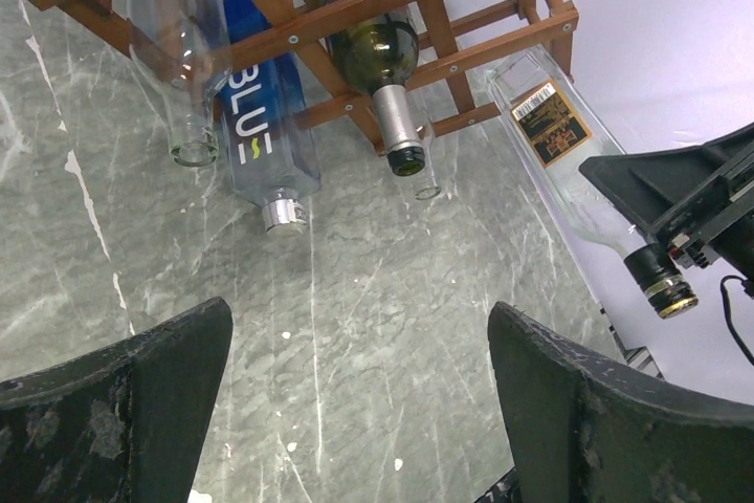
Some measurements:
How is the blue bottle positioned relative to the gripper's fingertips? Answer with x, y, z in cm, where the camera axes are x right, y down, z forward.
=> (-7.4, -8.0, 20.8)
